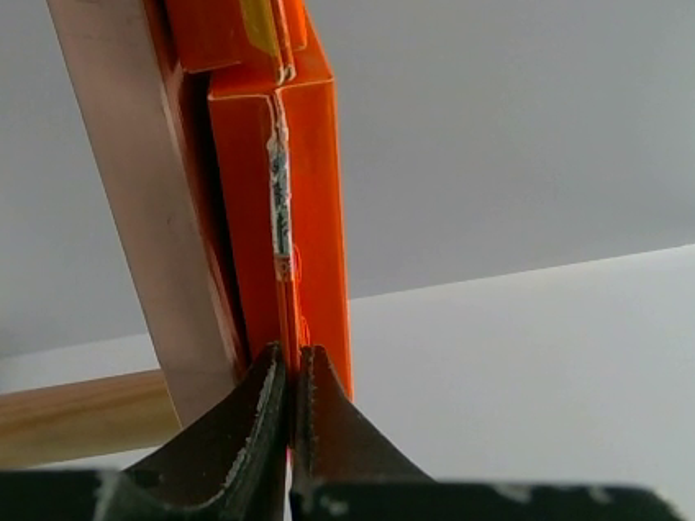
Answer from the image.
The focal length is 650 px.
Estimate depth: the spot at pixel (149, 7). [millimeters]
About 109 millimeters.
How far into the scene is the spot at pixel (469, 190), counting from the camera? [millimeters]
About 668 millimeters.
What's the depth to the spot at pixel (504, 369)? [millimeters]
About 701 millimeters.
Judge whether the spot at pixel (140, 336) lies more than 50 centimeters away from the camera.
Yes.
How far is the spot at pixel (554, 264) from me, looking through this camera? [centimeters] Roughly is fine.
About 78 centimeters.
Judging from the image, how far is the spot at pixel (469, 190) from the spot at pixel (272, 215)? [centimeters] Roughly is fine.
About 56 centimeters.
